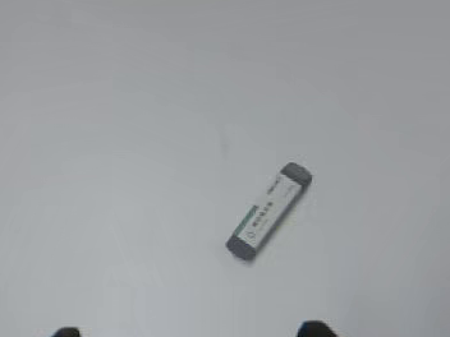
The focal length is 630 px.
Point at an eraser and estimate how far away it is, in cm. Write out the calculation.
Pixel: (292, 180)
Edges: (236, 254), (301, 167)
Size in the image = √((301 - 236)² + (254 - 167)²) = 109 px
True size ≈ 6.2 cm
Depth = focal length · true size / size in the image = 630 · 6.2 / 109 = 35.8 cm
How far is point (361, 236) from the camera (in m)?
0.345
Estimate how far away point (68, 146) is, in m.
0.386
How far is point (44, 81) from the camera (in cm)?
40.0
